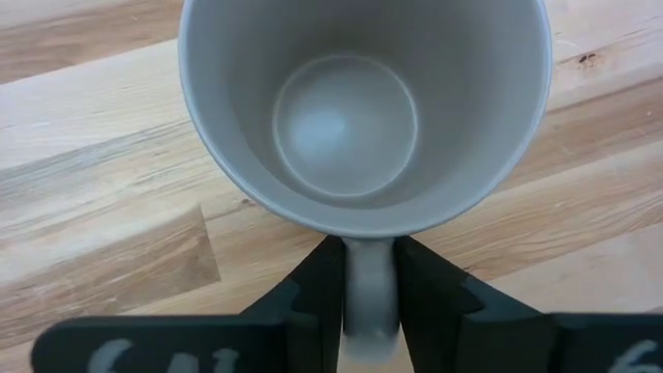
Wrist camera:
**Question:** how far ahead along the gripper direction is the pale grey-white mug located at <363, 104>
**Answer:** 5.2 cm

**Question:** In the wrist cam view, is the pale grey-white mug located at <363, 104> up or down from where the gripper points, and by how much?
**Answer:** up by 4.1 cm

